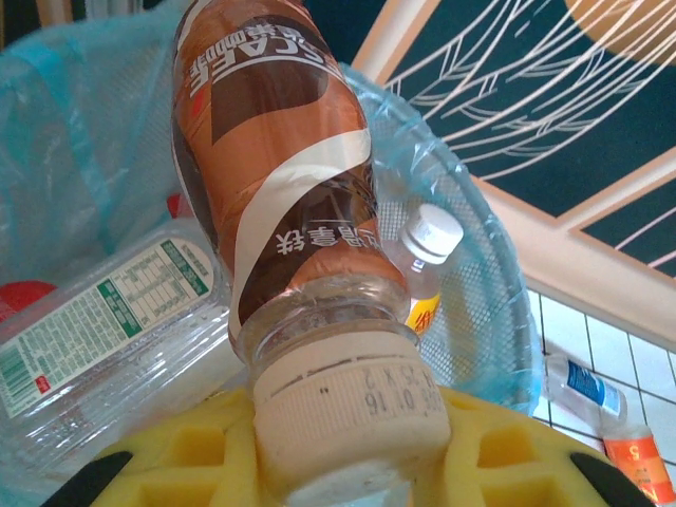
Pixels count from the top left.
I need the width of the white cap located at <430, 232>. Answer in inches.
1.2
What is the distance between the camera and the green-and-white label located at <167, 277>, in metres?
0.159
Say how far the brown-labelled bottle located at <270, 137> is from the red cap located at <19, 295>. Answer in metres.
0.139
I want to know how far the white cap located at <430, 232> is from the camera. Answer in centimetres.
22.0
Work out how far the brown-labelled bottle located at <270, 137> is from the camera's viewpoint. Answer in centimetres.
9.6
